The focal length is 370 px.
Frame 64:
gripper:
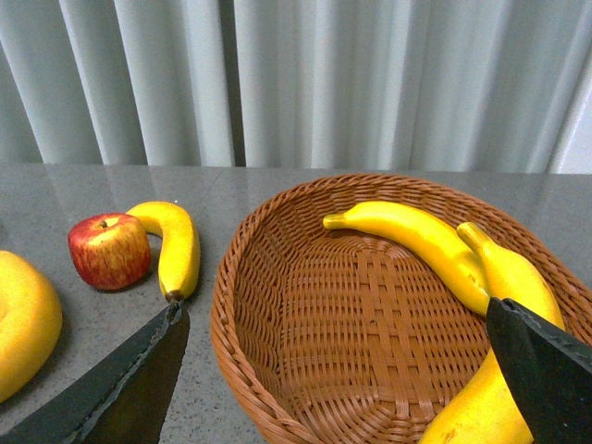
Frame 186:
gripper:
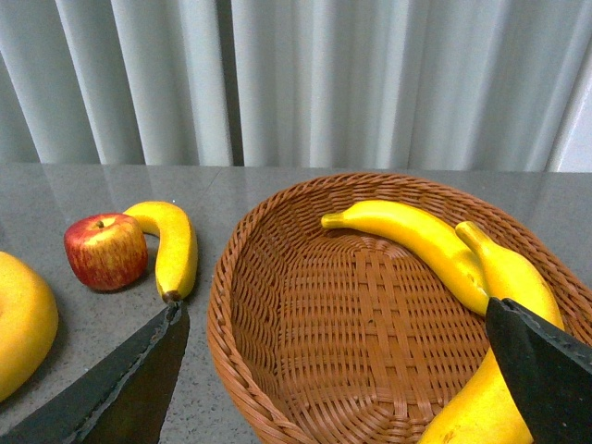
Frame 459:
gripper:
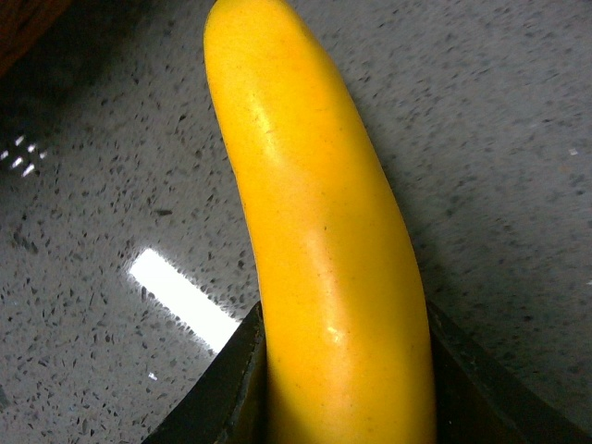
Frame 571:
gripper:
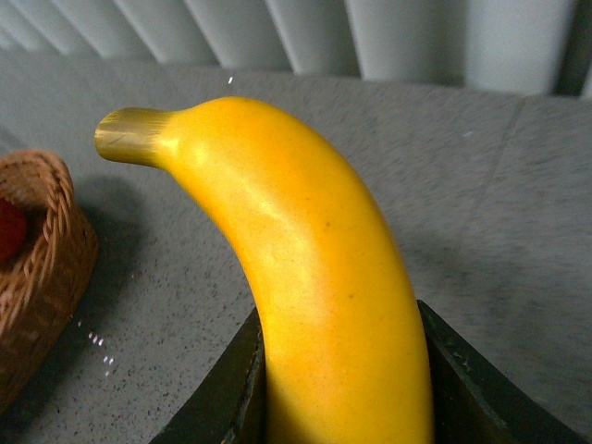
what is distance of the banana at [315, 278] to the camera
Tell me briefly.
The depth is 2.8 inches.
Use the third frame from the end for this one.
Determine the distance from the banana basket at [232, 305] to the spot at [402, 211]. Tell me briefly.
Straight line: 8.5 inches.
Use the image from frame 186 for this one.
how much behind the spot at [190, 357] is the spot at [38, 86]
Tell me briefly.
The spot at [38, 86] sits 12.5 inches further back.
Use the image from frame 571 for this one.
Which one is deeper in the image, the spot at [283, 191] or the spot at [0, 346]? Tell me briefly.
The spot at [0, 346] is more distant.
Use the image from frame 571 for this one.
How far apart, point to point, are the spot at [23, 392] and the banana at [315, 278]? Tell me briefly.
The distance is about 12.7 inches.
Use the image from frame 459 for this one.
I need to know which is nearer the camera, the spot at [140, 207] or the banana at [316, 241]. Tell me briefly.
The banana at [316, 241] is nearer.
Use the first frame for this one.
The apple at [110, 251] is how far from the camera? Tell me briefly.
Its depth is about 13.0 inches.
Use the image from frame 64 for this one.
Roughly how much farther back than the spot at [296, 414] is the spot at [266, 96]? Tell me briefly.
By about 14.0 inches.
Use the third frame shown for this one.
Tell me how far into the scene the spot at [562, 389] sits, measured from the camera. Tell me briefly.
The camera is 4.5 inches from the spot at [562, 389].
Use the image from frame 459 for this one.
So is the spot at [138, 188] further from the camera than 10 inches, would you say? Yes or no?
No
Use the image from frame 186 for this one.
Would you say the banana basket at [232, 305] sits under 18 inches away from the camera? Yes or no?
Yes
